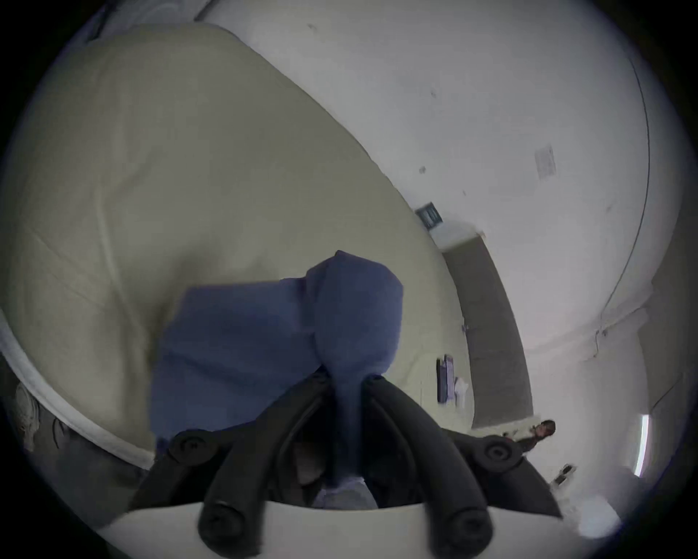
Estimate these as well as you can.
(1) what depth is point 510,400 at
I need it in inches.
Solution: 23.4 in
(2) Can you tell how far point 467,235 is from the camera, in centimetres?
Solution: 126.6 cm
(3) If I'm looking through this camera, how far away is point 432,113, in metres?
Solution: 0.737 m
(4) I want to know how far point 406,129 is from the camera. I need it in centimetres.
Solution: 82.6 cm
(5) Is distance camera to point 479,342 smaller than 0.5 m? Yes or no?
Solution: No
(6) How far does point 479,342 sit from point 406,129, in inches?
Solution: 43.8 in
